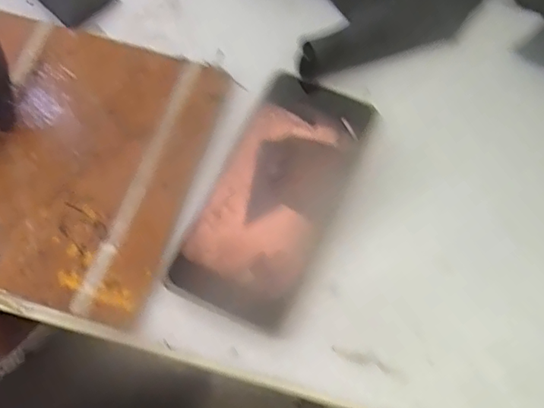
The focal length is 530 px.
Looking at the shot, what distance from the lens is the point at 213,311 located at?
30.3 cm

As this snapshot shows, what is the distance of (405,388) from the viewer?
0.953 feet

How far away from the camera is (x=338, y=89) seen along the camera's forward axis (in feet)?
1.157

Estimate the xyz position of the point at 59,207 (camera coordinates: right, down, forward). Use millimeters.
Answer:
(-127, 2, 318)

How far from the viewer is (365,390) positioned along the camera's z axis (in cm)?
29.1

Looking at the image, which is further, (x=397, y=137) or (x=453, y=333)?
(x=397, y=137)

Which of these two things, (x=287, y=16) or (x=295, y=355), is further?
(x=287, y=16)

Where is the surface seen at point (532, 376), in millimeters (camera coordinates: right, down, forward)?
(149, 98, 300)

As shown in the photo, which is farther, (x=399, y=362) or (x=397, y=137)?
(x=397, y=137)

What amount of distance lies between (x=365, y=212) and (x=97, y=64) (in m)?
0.204

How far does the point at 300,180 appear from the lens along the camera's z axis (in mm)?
326

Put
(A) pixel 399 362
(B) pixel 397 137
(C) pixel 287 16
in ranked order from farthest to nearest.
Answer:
1. (C) pixel 287 16
2. (B) pixel 397 137
3. (A) pixel 399 362

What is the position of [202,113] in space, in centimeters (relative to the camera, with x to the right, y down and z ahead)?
(-4.5, -5.9, 34.5)

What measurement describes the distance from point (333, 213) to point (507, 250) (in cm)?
11.2

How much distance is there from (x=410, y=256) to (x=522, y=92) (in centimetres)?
14.5

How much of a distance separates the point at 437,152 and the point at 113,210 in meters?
0.207

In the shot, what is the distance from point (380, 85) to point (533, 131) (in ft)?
0.353

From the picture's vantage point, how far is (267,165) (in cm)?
32.7

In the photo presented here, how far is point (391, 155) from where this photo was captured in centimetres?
33.8

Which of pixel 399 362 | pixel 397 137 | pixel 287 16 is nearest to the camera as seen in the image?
pixel 399 362

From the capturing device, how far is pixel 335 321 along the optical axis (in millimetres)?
304

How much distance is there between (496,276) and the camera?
0.322m

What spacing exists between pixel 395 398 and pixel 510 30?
26.8 cm
